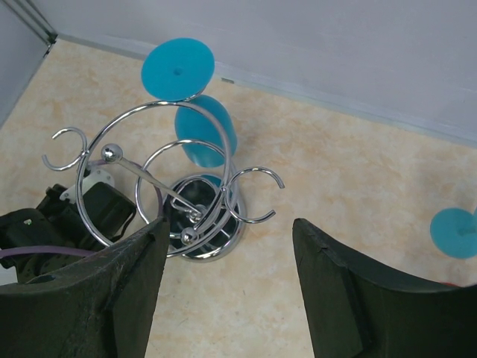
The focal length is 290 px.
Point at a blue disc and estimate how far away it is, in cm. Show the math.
Position in the image: (177, 68)
Edges: (141, 69), (213, 69)
Apparent size = 213 − 141 = 72 px
True size ≈ 7.2 cm
Depth = focal length × true size / apparent size = 290 × 7.2 / 72 = 29.0 cm
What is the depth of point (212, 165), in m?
0.425
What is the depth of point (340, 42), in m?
0.417
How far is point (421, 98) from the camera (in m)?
0.452
